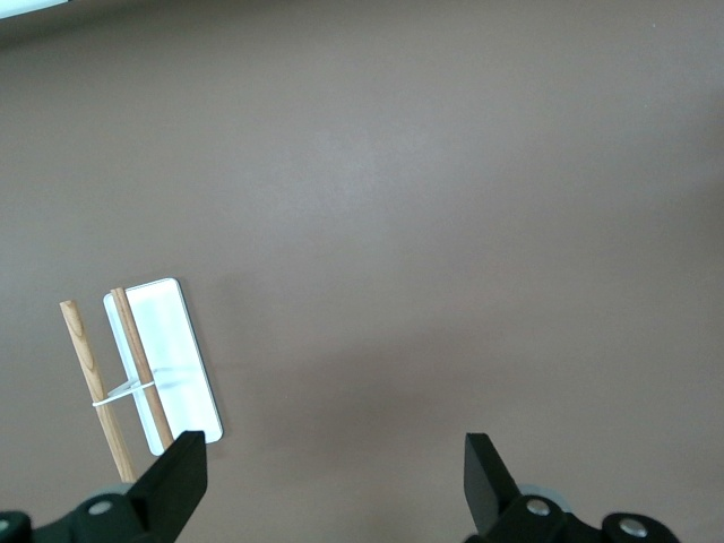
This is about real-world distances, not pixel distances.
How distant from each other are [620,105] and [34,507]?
3.267 feet

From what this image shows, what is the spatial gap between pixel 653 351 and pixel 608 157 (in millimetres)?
275

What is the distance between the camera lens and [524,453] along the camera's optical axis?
62.2cm

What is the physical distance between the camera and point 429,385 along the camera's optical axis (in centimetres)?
61.3

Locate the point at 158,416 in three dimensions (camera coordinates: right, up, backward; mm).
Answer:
(-245, -166, -516)

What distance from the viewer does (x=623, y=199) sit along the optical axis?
1.924ft

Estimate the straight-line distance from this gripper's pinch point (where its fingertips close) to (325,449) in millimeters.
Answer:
497

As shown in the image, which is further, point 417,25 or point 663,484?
point 663,484

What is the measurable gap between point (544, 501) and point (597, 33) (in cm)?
64.6

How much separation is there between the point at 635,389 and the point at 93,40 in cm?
87.5

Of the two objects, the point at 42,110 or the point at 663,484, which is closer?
the point at 42,110

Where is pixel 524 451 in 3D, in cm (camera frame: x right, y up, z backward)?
(22.6, -25.0, -62.1)

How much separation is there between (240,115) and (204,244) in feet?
0.588

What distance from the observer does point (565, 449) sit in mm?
621

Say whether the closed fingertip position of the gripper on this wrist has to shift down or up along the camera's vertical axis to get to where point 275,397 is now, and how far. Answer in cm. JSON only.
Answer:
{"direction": "down", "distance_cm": 10.9}

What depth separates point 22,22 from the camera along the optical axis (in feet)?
1.816

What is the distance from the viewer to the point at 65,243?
59.8 cm

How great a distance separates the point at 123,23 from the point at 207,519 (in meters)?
0.695

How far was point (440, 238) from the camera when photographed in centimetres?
59.4

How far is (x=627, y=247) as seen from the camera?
59.2 cm

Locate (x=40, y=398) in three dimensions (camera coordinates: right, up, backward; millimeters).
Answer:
(-464, -175, -620)

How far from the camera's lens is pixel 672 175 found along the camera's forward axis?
583 millimetres

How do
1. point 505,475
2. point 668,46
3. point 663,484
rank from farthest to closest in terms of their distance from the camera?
1. point 663,484
2. point 668,46
3. point 505,475

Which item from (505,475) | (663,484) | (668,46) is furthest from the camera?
(663,484)

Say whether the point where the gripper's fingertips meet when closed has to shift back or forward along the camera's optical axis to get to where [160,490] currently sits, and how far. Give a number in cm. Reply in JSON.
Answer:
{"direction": "back", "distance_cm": 4.7}

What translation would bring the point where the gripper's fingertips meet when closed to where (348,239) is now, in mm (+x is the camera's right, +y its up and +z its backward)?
(-12, 112, -431)
